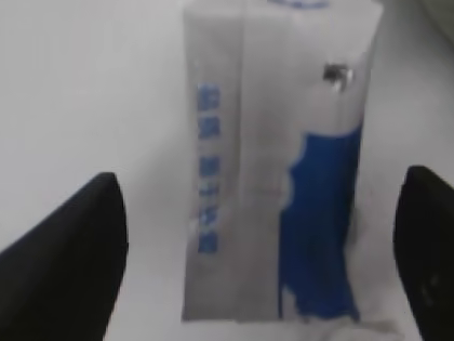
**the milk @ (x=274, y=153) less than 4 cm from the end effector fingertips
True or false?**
True.

